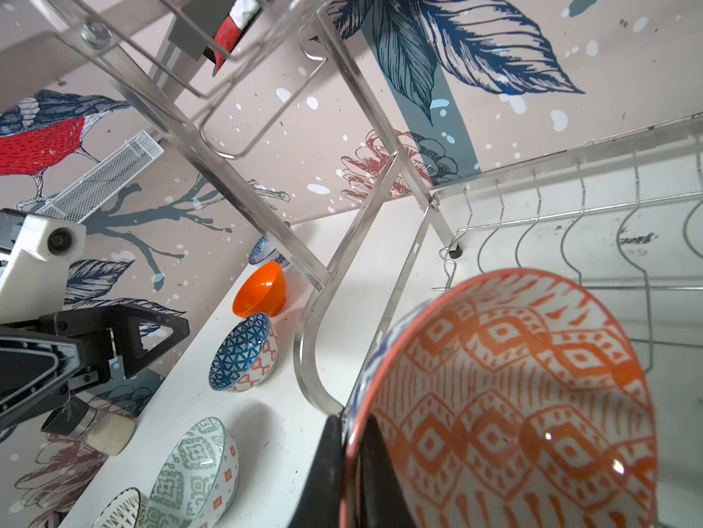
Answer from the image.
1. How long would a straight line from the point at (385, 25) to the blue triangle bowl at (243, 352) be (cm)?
~50.2 cm
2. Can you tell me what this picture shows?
A gripper holds an orange-and-white patterned bowl by a metal dish rack, with more colourful bowls on a white surface nearby.
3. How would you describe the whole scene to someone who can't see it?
The view is tilted, showing a white surface with several colourful bowls and a metal wire rack beside them. A patterned bowl fills much of the foreground, with dark gripper fingers at its rim, and another robotic arm reaches in from the left. The backdrop is pale pink, decorated with dark blue leaves, red flowers and birds.
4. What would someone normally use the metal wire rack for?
Holding and drying dishes
